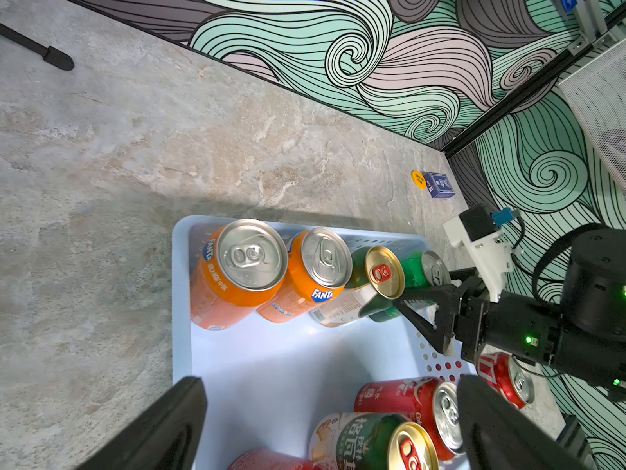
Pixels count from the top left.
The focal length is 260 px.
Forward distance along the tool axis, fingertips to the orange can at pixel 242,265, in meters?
In the gripper's forward direction, the gap from the tips to the orange can at pixel 242,265 measures 0.097m.
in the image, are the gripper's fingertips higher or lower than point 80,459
In the image, the gripper's fingertips appear higher than point 80,459.
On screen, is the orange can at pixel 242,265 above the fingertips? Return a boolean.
True.
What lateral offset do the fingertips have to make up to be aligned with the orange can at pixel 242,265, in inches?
The left-right offset of the orange can at pixel 242,265 with respect to the end effector is 2.5in left.
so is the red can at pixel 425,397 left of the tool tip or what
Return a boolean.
false
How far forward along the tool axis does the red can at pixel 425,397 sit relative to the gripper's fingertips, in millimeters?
The forward distance from the fingertips along the gripper's axis to the red can at pixel 425,397 is 92mm.
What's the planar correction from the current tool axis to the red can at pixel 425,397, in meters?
Aligning the claw with the red can at pixel 425,397 in the gripper's own frame takes 0.087m right and 0.142m down.
